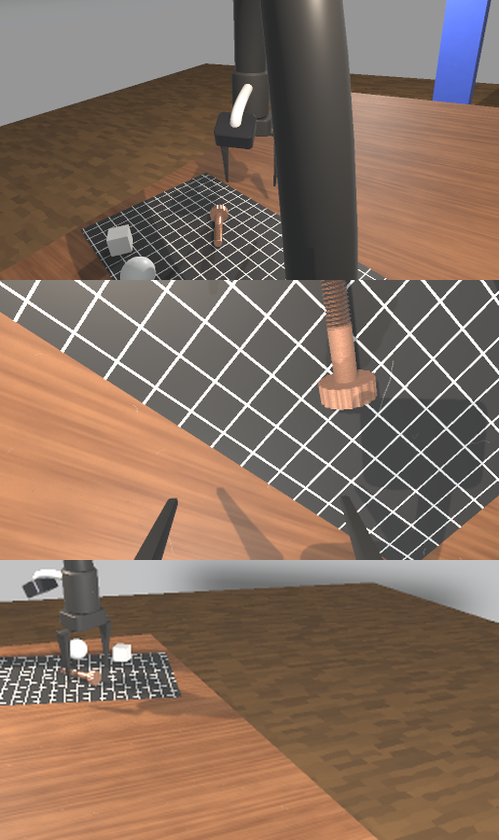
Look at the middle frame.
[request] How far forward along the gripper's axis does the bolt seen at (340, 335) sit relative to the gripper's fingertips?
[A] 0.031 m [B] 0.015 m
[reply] A
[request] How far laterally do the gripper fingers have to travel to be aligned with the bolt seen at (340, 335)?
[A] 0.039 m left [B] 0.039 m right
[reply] B
